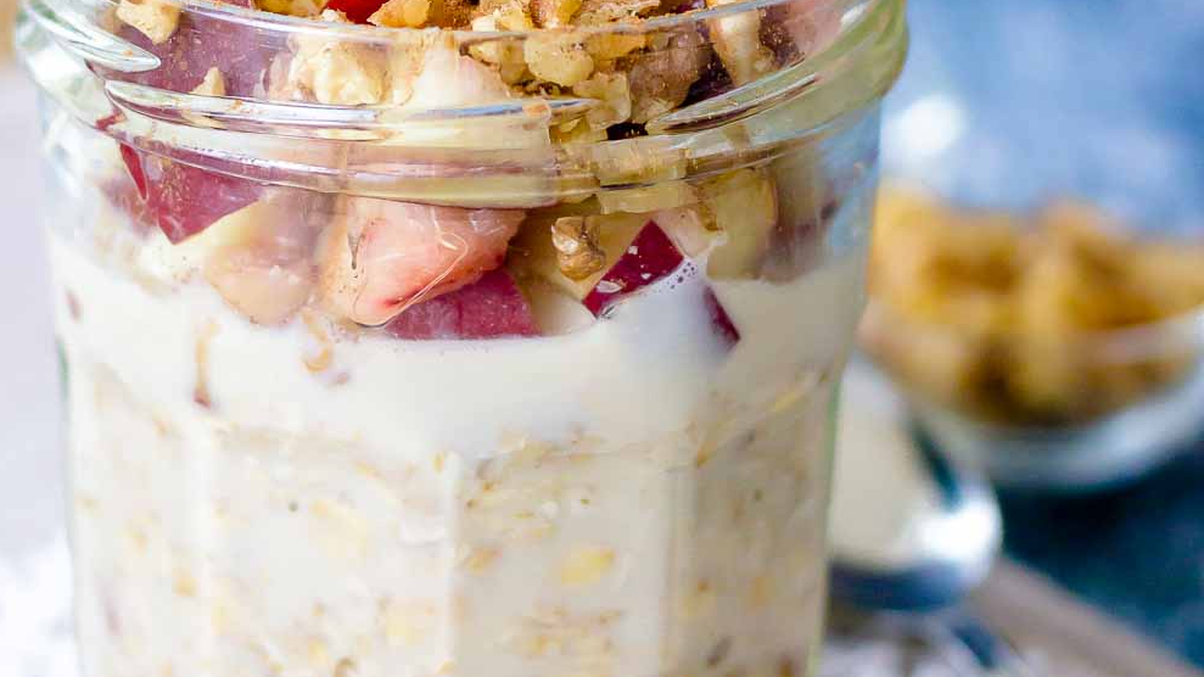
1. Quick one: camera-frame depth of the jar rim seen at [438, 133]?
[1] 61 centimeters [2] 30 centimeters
2
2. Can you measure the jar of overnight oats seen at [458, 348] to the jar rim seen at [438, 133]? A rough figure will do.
2 centimeters
